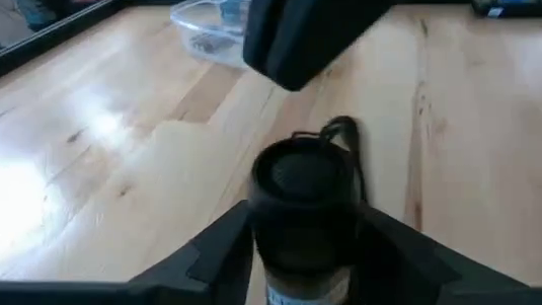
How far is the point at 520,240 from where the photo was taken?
17.7 cm

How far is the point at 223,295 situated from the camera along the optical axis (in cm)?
6.4

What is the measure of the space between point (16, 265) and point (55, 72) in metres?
0.296

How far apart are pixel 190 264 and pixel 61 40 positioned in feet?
1.819

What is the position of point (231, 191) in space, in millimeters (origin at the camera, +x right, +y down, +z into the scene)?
(-27, 26, 225)

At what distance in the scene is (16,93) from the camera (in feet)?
1.220

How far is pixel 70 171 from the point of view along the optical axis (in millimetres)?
256

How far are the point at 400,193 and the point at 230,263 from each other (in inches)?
6.64

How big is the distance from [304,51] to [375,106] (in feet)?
0.728

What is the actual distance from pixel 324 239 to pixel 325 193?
0.012 m

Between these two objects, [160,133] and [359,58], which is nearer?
[160,133]

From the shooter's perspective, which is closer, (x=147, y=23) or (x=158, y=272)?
(x=158, y=272)

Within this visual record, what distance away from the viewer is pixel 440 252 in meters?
0.069

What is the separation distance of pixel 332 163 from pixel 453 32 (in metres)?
0.381

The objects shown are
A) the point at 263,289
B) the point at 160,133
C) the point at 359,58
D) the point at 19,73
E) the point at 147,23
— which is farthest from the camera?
the point at 147,23

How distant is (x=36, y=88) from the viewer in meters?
0.379

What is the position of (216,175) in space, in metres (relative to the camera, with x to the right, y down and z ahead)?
(-0.040, 0.017, 0.238)

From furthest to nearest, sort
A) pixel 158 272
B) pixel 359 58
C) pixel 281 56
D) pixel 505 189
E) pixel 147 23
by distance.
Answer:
pixel 147 23 → pixel 359 58 → pixel 505 189 → pixel 281 56 → pixel 158 272

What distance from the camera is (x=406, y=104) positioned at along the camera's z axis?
0.284 metres

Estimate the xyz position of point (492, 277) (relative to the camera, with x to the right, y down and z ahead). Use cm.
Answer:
(4.1, 2.3, 6.0)

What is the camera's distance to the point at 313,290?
0.308 ft

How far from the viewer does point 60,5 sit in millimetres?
3095
